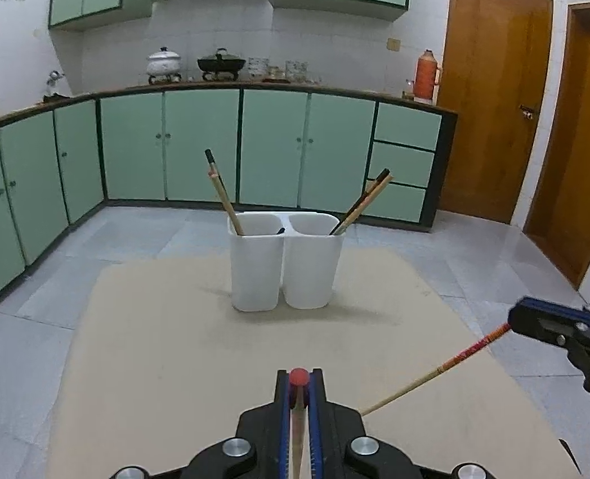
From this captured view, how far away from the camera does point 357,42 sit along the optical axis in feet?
6.799

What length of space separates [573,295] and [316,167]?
178.0cm

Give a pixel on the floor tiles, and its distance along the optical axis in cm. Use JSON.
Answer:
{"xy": [483, 249], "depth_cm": 199.8}

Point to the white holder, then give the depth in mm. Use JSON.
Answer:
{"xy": [291, 262], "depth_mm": 455}

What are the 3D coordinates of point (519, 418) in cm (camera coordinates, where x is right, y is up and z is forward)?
(28.5, -21.3, 32.1)

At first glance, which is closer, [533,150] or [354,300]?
[354,300]

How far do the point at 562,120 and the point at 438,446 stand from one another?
2.762 metres

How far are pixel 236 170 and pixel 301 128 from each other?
17.79 inches

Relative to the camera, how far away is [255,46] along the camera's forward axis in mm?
2131

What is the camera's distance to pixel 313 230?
0.497m

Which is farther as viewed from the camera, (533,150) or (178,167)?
(533,150)

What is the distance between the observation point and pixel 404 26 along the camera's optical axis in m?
1.981

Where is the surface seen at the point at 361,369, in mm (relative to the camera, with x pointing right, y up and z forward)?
(82, -157, 394)

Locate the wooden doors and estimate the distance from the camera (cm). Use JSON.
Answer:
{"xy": [494, 92], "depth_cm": 209.6}

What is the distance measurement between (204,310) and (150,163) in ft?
5.945

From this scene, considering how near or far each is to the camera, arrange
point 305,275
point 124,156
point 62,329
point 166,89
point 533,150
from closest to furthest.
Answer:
point 305,275 < point 62,329 < point 166,89 < point 124,156 < point 533,150

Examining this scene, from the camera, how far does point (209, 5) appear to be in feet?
6.556

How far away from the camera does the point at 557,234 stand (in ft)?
7.032

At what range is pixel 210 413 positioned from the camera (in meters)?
0.318

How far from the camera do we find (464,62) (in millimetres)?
2032
